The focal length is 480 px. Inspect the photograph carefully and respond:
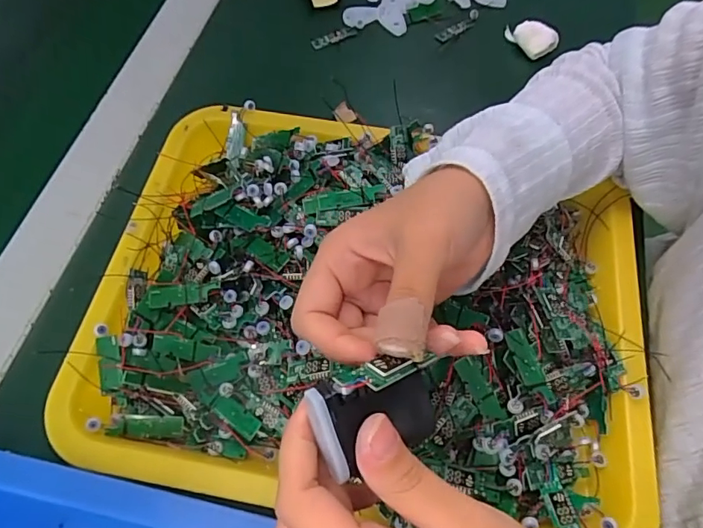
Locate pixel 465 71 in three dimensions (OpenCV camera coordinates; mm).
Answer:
(108, -182, 463)

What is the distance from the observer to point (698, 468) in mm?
253

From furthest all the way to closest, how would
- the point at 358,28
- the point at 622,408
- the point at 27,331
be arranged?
1. the point at 358,28
2. the point at 27,331
3. the point at 622,408

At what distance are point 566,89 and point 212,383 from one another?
27.6 centimetres

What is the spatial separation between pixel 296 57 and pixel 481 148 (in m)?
0.289

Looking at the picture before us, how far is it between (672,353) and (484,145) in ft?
0.507

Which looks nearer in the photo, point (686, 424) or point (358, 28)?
point (686, 424)

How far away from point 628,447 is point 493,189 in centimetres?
16.6

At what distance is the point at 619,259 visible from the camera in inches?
12.71

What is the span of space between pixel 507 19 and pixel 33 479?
0.526m

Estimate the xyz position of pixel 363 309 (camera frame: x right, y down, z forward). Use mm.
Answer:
(5, 21, 224)

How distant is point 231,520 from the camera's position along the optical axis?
0.236 metres

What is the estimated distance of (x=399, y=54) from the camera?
0.459 metres

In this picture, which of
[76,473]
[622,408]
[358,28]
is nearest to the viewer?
[76,473]

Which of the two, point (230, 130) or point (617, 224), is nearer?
point (617, 224)

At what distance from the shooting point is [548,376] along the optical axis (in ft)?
0.889

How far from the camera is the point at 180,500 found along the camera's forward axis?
23.9 cm

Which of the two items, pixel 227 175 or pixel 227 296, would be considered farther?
pixel 227 175

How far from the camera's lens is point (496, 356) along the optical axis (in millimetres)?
275

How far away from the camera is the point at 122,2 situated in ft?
3.417

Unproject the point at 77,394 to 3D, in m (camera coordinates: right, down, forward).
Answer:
(-0.158, 0.075, 0.275)

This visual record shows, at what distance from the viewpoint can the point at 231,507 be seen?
240 mm

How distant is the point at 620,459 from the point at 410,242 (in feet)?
0.599
